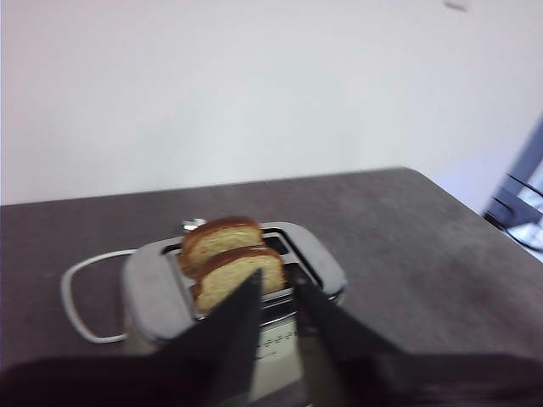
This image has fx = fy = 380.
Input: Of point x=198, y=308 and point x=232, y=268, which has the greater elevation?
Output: It's point x=232, y=268.
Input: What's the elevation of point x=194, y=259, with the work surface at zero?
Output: It's 19.0 cm up.
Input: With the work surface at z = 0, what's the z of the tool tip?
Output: The tips are 40.6 cm up.
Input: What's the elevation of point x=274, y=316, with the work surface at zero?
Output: It's 18.3 cm up.
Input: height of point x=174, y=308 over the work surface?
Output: It's 18.2 cm up.
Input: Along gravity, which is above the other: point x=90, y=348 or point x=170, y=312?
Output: Point x=170, y=312 is higher.
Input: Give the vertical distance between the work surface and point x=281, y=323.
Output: Its height is 17.7 cm.
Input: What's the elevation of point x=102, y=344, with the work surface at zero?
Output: Its height is 0.0 cm.
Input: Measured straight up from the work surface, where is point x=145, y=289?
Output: Its height is 18.2 cm.
